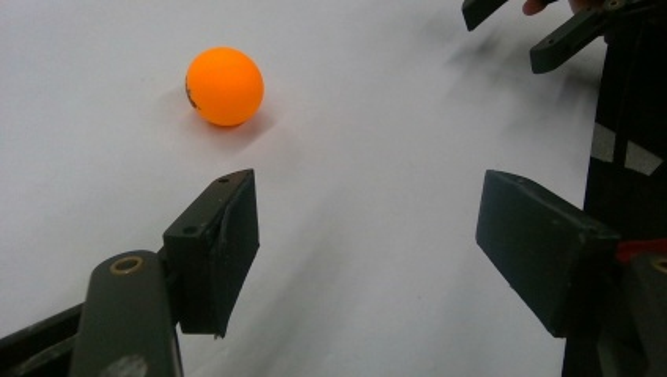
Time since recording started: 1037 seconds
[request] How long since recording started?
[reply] 1037 seconds
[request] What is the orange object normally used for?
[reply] It is normally used for playing table tennis.
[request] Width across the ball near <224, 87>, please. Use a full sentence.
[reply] The ball near <224, 87> measures 0.038 meters across.
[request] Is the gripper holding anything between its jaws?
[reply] No, there is nothing between the jaws.
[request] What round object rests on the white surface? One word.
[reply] Ball
